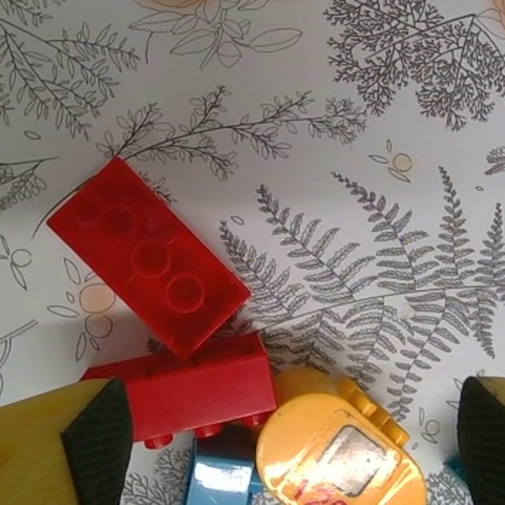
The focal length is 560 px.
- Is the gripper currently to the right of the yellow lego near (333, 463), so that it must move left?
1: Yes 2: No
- 2
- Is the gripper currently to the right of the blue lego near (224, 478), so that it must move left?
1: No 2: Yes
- 2
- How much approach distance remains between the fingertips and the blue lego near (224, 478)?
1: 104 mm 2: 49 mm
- 2
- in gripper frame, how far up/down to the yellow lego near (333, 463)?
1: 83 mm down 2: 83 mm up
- 1
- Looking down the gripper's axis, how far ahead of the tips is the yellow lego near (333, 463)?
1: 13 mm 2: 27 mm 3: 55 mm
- 3
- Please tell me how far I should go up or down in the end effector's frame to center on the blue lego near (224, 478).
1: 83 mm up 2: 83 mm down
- 2
